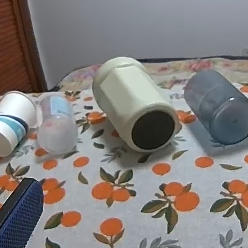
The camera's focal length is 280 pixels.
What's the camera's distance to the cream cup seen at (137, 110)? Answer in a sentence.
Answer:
By my estimate, the cream cup seen at (137, 110) is 29.9 centimetres from the camera.
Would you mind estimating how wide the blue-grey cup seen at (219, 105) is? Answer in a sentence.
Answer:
Width-wise, the blue-grey cup seen at (219, 105) comes in at 6.2 centimetres.
